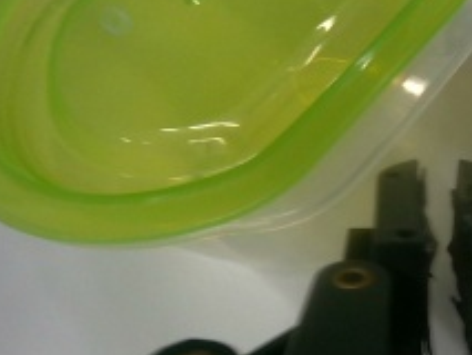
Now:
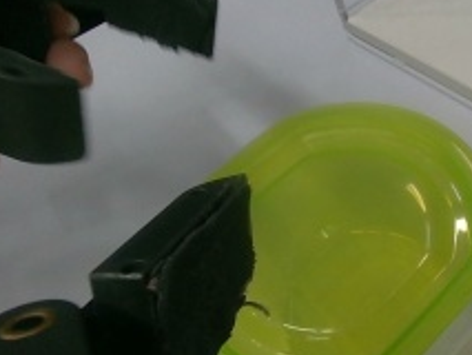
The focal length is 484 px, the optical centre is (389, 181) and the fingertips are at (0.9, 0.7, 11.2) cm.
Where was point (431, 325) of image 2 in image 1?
[354, 91]
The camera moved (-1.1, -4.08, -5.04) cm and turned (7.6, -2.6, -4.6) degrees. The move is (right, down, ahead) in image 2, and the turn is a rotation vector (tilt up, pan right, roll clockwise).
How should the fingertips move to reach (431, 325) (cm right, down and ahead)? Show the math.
Same point in image 1: (354, 91)
Lens distortion: small
Without the rotation = (354, 91) rotated by (-7.6, 2.6, 4.6) degrees = (381, 155)
Disparity in y = 155 - 325 = -170 px
Pixels from centre = 155 - 181 = -26 px
Depth = (focal length × move down - pixels from centre × move ahead) / disparity = (484 × (-4.08) - (-26) × (-5.04)) / (-170) = (-1974.72 - 131.04) / (-170) = -2105.76 / (-170) = 12.4 cm
Right of the camera = (x - centre x) × depth / focal length = (431 - 389) × 12.4 / 484 = 1.1 cm
Down from the camera = (y - centre y) × depth / focal length = (325 - 181) × 12.4 / 484 = 3.7 cm
From the fingertips = (right, down, depth) - fingertips = (1.1, 3.7, 12.4) - (0.9, 0.7, 11.2) = (0.2, 3.0, 1.2) cm
Between the fingers? no
